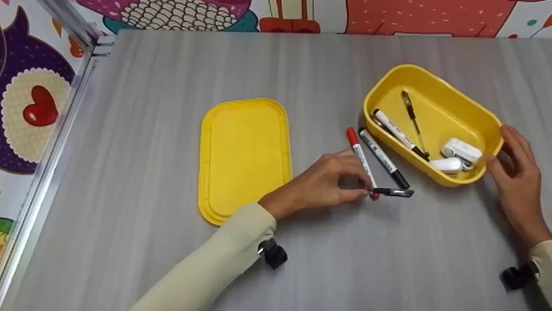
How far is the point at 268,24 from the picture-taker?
2.566 ft

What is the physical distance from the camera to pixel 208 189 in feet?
2.21

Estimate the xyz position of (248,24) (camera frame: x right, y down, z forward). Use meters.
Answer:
(-0.062, -0.295, 0.790)

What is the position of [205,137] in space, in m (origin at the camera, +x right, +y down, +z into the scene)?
(-0.133, -0.036, 0.714)

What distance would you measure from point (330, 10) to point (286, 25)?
11.1 cm

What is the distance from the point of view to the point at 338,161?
54.1cm

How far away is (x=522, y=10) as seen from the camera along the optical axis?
25.73 inches

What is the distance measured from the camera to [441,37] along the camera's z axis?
744mm

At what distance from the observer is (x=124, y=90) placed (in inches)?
31.04

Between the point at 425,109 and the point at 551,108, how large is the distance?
0.27 meters

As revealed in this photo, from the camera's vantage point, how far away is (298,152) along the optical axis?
26.74 inches

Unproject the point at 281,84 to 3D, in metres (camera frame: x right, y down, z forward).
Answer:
(0.013, -0.151, 0.747)

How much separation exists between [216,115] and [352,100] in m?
0.28

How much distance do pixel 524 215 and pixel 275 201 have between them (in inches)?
15.44

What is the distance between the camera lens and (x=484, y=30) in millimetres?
710

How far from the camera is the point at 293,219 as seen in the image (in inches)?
25.21

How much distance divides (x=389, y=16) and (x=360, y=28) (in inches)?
2.79

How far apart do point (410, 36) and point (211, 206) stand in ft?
1.84
